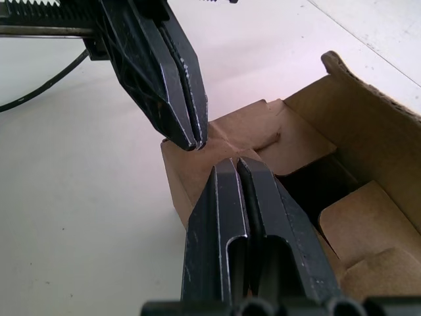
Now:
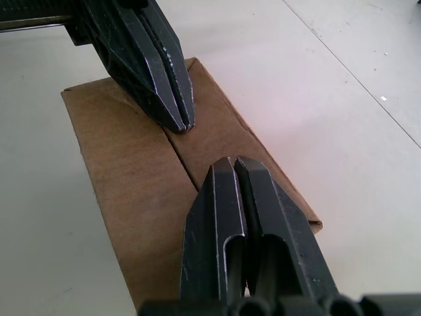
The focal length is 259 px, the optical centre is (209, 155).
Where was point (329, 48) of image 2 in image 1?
[390, 62]
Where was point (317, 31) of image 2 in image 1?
[373, 45]
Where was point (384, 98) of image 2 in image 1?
out of view
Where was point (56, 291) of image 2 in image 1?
out of view
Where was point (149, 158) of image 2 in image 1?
hidden
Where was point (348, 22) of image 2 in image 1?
[407, 29]
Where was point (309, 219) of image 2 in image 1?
on the gripper
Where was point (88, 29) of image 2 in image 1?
on the gripper
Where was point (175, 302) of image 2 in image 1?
on the gripper
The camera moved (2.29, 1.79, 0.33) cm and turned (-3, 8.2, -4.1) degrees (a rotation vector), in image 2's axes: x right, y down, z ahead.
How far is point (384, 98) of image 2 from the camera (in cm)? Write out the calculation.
In image 1: out of view, so can't triangulate
Estimated depth ≈ 23.8 cm
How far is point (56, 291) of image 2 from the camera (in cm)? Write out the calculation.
In image 1: out of view, so can't triangulate
Estimated depth ≈ 12.2 cm
